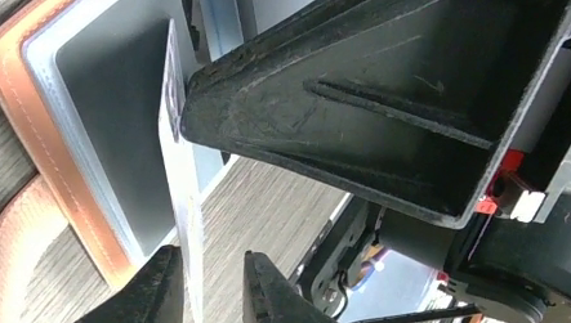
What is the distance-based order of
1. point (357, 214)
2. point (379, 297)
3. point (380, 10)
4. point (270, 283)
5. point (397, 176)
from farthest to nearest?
point (379, 297), point (357, 214), point (397, 176), point (380, 10), point (270, 283)

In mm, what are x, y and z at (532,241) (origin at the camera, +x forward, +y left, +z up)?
(341, -143, -47)

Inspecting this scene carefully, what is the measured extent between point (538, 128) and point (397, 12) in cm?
5.0

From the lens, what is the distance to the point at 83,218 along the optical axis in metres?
0.156

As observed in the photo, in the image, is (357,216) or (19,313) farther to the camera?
(357,216)

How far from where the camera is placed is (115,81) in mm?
145

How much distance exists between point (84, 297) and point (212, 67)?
0.089m

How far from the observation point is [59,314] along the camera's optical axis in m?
0.170

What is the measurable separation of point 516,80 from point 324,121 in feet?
0.153

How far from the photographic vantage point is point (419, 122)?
14.7 centimetres

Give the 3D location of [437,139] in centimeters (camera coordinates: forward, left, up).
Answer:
(15.2, -3.9, 0.6)

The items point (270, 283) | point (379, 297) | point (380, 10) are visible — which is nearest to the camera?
point (270, 283)

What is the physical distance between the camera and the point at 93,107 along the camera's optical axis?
0.141 metres

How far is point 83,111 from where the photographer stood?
0.138m

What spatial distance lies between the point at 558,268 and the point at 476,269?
0.044 m

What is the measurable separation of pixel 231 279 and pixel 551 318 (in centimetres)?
19.9

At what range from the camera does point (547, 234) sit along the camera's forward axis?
34.1cm

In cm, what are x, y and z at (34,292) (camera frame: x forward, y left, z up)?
(15.6, 7.5, -3.9)

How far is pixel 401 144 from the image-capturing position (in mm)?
154

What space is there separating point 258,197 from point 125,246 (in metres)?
0.093

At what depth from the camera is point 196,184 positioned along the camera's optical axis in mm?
189

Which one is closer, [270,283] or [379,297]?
[270,283]

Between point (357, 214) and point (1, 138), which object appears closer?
point (1, 138)
